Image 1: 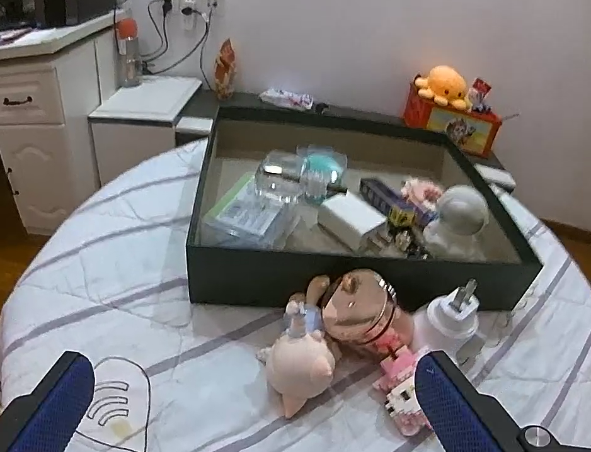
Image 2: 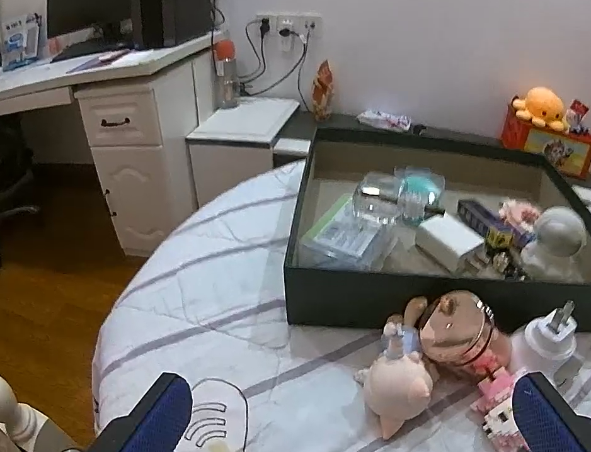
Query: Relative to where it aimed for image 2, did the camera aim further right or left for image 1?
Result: right
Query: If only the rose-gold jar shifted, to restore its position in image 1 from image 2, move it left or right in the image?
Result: left
